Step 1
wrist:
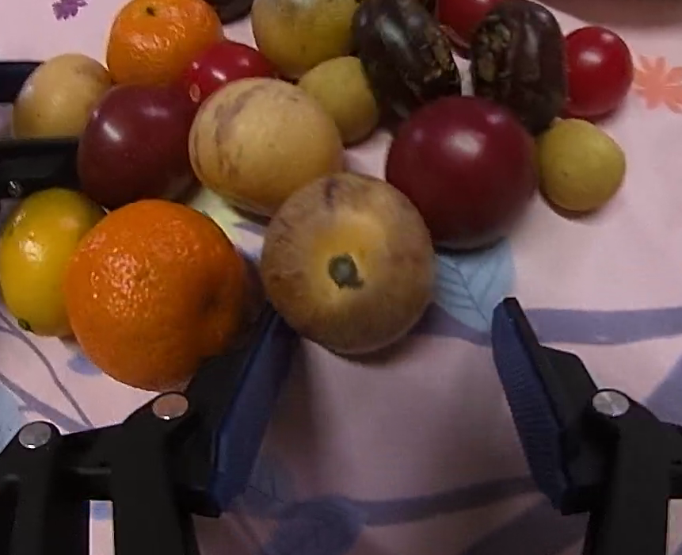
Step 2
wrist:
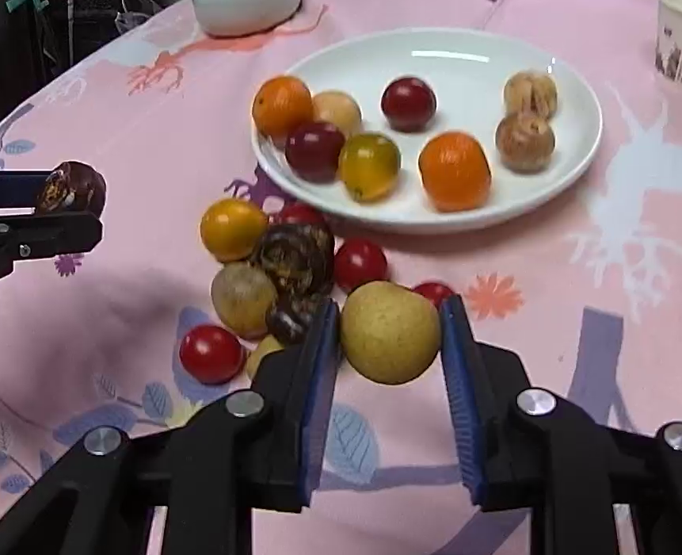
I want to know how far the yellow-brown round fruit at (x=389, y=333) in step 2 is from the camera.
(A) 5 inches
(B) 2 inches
A
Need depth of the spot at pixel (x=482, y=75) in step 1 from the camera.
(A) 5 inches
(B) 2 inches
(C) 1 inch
A
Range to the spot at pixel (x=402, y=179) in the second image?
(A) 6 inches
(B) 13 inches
B
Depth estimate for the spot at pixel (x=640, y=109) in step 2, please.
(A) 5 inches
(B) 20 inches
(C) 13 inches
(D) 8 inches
C
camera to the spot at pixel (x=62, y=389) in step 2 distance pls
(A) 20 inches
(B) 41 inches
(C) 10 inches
C
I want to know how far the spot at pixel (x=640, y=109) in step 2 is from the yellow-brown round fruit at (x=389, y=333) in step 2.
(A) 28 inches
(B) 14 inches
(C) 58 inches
B
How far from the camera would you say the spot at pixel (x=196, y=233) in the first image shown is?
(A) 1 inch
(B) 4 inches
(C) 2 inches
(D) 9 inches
B
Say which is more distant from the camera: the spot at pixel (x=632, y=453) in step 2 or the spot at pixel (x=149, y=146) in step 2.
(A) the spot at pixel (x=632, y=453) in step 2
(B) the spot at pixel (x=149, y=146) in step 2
B
